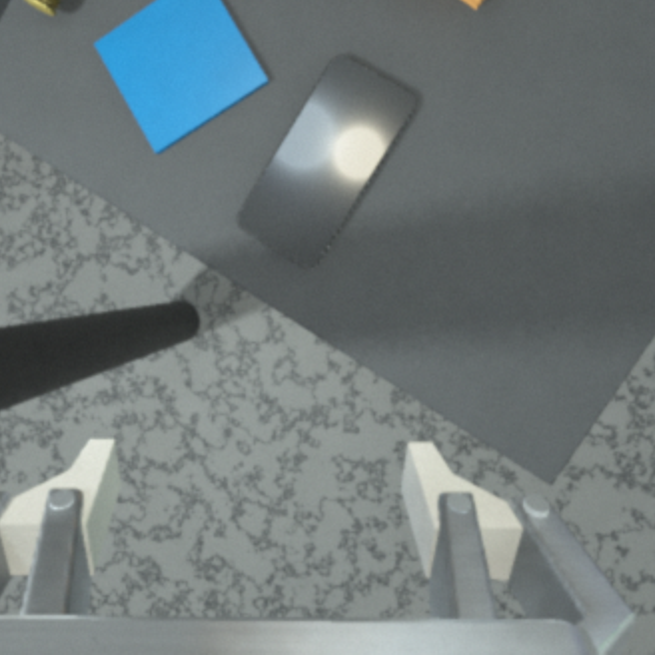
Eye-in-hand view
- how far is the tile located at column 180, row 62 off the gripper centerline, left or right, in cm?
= left 6.4
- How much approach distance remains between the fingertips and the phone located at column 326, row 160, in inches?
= 12.3
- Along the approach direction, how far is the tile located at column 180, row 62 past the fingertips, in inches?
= 14.4
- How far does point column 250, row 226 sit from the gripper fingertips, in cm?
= 30.6
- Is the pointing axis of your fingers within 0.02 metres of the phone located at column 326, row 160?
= no
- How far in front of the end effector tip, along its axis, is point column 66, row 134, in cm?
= 36.5
